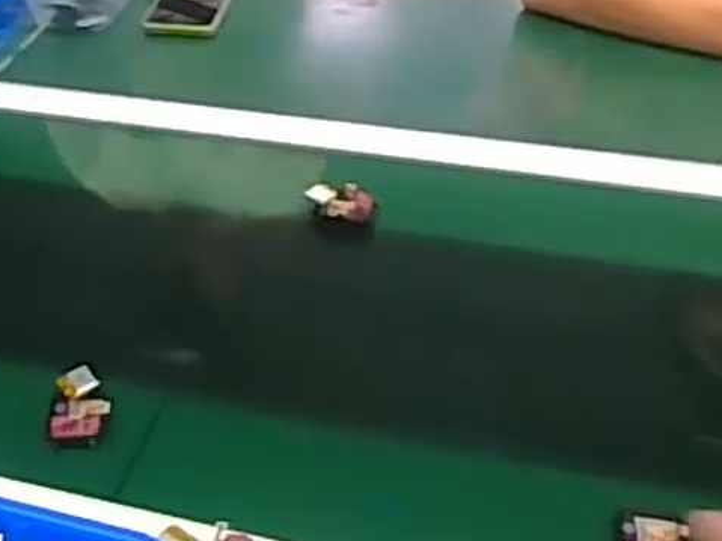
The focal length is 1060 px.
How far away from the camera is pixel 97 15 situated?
3.479 feet

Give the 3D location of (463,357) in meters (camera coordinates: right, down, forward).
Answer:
(0.126, 0.109, 1.348)

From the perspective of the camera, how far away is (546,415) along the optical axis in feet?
4.380

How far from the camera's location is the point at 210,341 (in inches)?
67.32

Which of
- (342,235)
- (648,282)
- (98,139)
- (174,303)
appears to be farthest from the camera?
(174,303)

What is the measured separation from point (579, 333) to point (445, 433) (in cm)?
20.5

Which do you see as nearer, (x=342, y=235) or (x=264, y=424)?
(x=264, y=424)

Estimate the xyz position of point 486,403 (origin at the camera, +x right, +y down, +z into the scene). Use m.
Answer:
(0.153, 0.164, 1.345)

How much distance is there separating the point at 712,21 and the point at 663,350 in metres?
0.454

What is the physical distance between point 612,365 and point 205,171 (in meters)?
0.611

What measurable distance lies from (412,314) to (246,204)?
13.82 inches

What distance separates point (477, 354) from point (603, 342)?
5.88 inches

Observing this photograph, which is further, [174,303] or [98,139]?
[174,303]

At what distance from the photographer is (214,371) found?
5.626 feet

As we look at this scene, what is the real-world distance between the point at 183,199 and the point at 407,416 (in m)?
0.499

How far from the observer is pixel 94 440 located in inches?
25.17

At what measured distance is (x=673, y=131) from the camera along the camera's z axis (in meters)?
1.030

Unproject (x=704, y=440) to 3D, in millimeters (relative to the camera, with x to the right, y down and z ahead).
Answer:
(392, 196, 1282)

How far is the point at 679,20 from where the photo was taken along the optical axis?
0.970m

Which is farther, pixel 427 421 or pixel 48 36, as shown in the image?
pixel 427 421

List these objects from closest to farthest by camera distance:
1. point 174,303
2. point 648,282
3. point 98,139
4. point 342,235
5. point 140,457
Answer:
1. point 140,457
2. point 342,235
3. point 648,282
4. point 98,139
5. point 174,303

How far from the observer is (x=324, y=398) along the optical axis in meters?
1.364

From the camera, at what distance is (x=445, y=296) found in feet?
4.365
